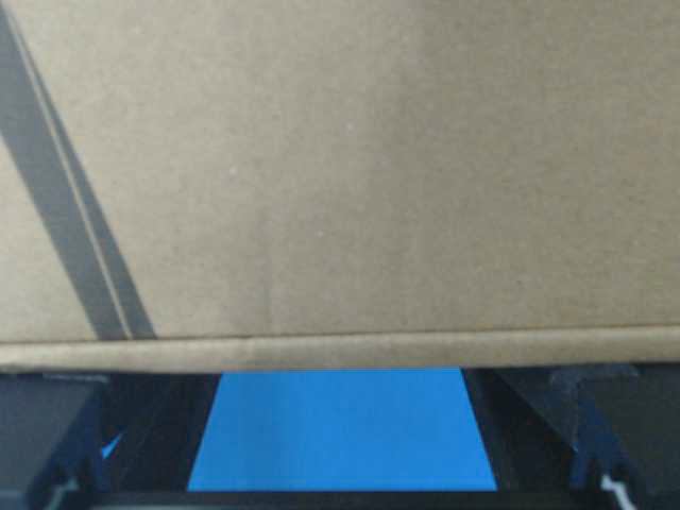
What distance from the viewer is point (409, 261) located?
8.7cm

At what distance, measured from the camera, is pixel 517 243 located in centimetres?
8.5

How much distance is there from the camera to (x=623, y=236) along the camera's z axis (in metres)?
0.085

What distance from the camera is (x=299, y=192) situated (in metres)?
0.082

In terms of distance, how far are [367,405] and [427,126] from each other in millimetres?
194

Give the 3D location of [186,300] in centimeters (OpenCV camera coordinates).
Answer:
(-1.9, 0.5, 9.0)

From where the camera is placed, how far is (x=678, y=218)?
0.084 metres

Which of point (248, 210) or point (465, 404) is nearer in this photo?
point (248, 210)

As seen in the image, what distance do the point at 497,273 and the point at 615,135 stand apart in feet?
0.070

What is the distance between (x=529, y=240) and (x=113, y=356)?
56 millimetres

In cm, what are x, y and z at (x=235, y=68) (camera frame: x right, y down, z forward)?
(-1.1, -2.1, 7.4)

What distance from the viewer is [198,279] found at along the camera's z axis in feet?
0.290

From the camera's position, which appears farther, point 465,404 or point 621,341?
point 465,404

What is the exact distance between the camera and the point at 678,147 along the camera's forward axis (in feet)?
0.261

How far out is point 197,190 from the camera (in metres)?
0.082

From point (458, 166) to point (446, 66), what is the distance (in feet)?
0.039

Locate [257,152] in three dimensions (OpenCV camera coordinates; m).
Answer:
(-0.009, -0.013, 0.079)

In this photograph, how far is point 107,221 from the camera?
0.084m
